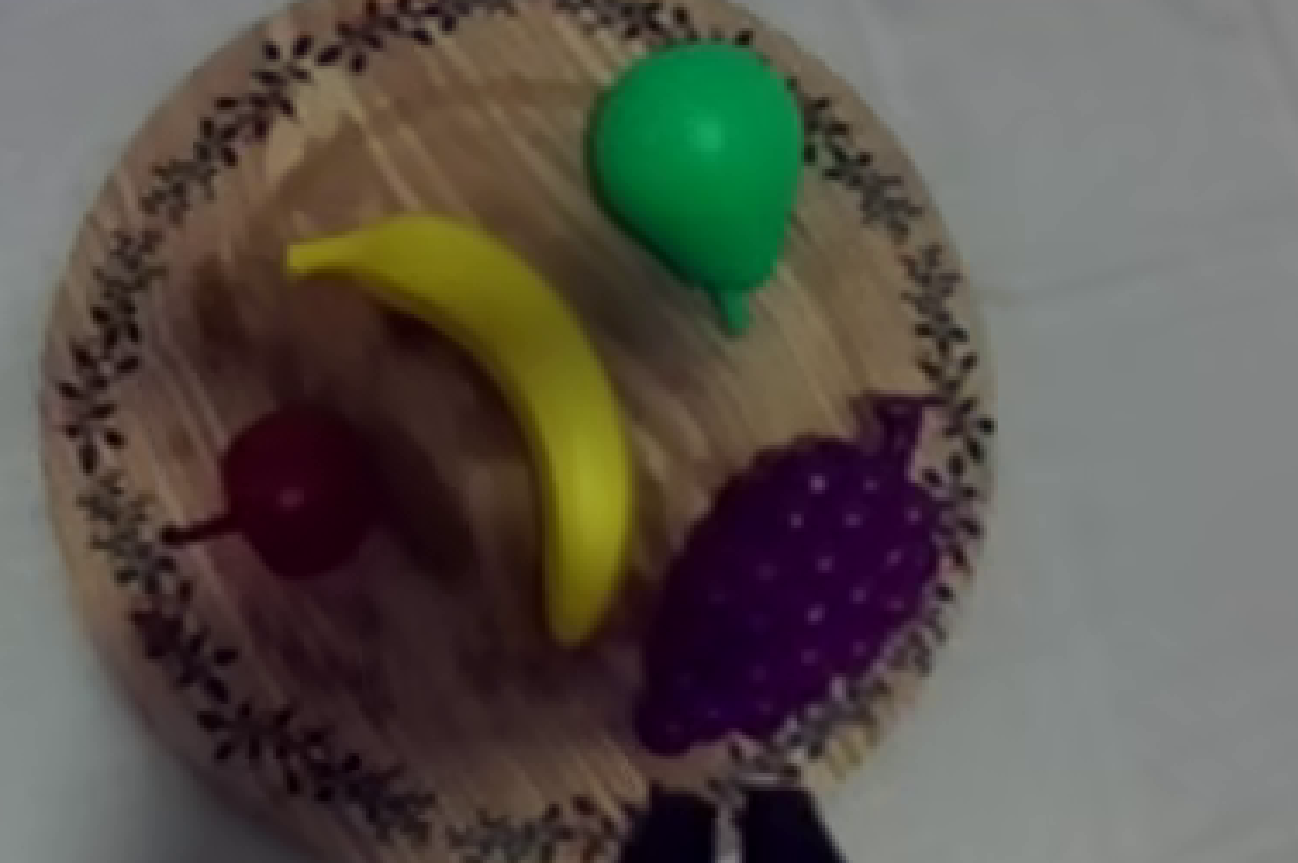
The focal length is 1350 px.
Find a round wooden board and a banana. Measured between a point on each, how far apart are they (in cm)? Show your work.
Round wooden board: at (367, 699), depth ≈ 38.7 cm
Banana: at (422, 260), depth ≈ 37.5 cm
Gap across the image ≈ 13.0 cm
Depth gap = 38.7 - 37.5 = 1.2 cm
Distance = √(gap across the image² + depth gap²) = √(13.0² + 1.2²) = 13.1 cm
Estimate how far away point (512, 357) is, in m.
0.379
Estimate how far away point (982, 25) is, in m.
0.469
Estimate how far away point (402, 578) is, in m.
0.397
